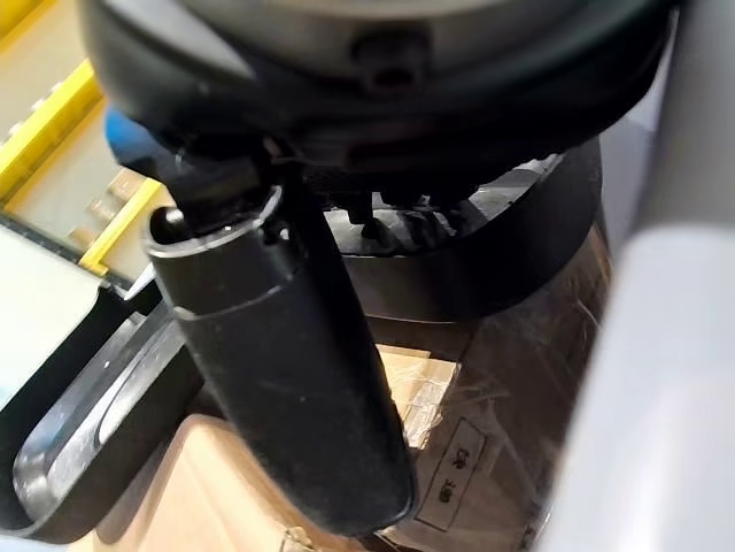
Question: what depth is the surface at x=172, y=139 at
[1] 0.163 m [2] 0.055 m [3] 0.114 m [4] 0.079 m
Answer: [2] 0.055 m

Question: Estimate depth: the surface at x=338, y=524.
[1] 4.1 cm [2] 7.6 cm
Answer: [2] 7.6 cm

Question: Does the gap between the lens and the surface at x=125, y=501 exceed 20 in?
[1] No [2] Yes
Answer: [1] No

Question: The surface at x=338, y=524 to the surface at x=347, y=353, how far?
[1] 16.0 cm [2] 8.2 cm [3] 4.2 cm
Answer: [3] 4.2 cm

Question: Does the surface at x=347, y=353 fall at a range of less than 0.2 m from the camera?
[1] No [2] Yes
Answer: [2] Yes

